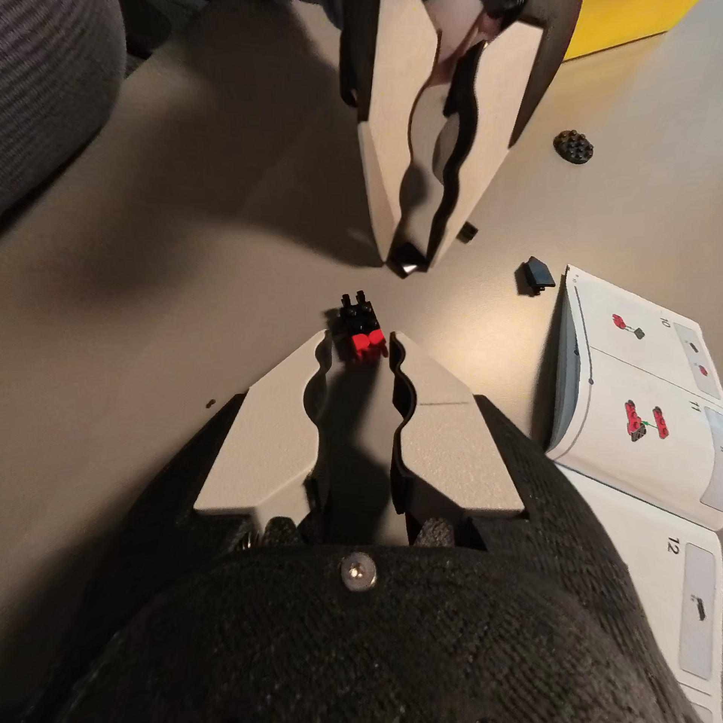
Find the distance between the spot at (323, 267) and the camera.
Around 0.170 m

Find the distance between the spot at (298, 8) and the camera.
Around 0.238 m

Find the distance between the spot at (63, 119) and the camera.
Around 0.144 m

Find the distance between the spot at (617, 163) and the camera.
Around 0.253 m

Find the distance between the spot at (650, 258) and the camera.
Around 0.223 m

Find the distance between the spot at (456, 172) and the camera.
Around 0.147 m

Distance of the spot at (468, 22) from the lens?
Around 0.142 m

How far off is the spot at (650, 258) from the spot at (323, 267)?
Around 0.240 m

